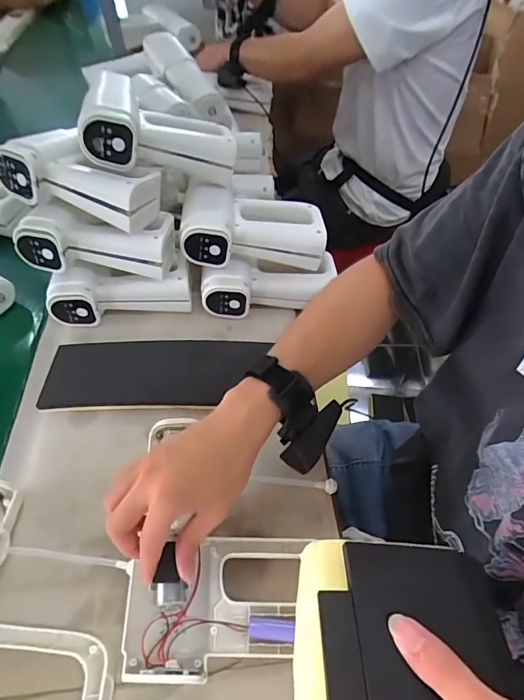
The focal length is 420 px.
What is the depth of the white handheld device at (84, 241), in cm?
52.6
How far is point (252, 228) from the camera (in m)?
0.521
